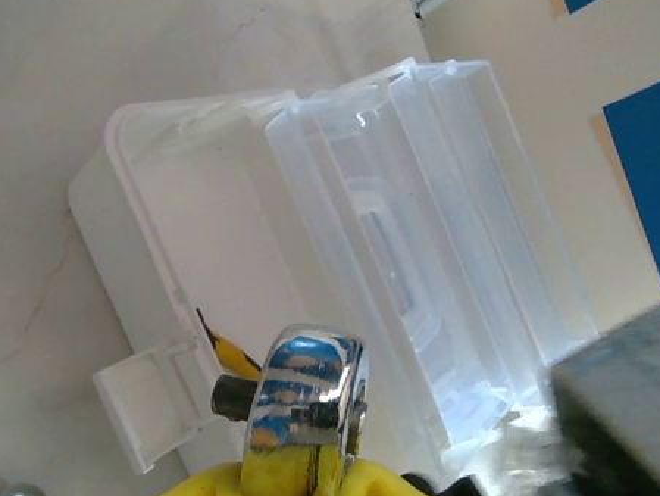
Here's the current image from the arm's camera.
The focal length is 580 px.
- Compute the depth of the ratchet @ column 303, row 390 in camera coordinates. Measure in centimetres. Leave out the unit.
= 7.9
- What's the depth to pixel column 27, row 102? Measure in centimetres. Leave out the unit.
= 30.7
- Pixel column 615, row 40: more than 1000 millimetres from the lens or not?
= no
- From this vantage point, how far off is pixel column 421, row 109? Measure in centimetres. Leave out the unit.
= 39.4
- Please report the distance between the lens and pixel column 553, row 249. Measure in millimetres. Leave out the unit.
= 451
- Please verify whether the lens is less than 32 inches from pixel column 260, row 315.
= yes
